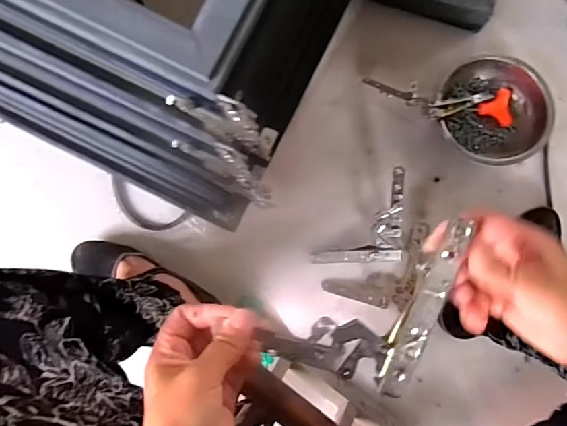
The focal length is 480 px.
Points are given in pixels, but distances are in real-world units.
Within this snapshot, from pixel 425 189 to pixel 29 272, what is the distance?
597 mm

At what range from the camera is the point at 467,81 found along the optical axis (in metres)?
0.793

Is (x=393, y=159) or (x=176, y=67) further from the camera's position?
(x=393, y=159)

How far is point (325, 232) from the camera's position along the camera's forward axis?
30.33 inches

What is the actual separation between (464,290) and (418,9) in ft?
2.052

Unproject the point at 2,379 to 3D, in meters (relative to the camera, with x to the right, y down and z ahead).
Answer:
(-0.203, 0.120, 0.345)

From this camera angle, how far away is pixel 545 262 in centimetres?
32.9

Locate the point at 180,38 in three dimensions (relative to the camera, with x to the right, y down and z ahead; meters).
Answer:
(-0.079, -0.134, 0.367)

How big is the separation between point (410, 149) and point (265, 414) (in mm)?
480

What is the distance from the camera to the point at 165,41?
368 mm

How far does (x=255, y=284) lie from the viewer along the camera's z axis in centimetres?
77.3

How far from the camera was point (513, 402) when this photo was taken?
2.545ft

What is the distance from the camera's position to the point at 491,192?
800 millimetres

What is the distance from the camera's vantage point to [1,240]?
0.783m

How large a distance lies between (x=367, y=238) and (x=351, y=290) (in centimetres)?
8.8

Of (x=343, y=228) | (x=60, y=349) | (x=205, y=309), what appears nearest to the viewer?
(x=205, y=309)

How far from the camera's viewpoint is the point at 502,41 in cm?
83.1

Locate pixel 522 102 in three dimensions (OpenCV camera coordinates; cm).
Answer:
(39.6, -18.3, 79.2)

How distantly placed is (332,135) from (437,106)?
170mm

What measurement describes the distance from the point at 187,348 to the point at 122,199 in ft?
1.588

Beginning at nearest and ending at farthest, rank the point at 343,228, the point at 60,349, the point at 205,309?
1. the point at 205,309
2. the point at 60,349
3. the point at 343,228

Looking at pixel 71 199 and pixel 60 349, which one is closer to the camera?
pixel 60 349

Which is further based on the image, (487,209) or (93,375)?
(487,209)
